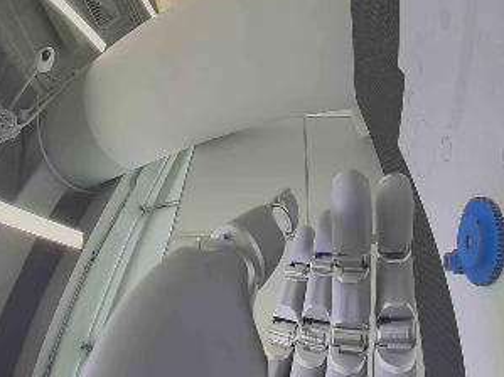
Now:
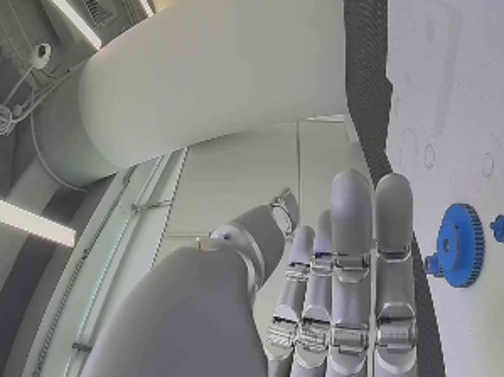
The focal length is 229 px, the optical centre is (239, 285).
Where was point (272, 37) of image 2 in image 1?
[277, 33]
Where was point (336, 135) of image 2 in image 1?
[343, 130]
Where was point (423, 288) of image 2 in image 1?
[441, 286]
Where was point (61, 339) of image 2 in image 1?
[70, 341]
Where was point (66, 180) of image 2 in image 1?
[73, 183]
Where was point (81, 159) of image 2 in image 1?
[88, 161]
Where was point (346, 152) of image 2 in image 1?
[354, 147]
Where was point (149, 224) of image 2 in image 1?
[156, 225]
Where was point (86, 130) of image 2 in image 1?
[92, 132]
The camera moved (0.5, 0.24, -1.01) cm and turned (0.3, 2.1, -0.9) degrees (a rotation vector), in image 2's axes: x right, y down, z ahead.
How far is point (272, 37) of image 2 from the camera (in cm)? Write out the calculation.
Match in image 1: (277, 33)
Lens distortion: too large to triangulate
Depth by eye: about 71.4 cm
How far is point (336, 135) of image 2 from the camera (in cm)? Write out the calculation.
Match in image 1: (343, 130)
Lens distortion: too large to triangulate
Depth by eye: about 128.9 cm
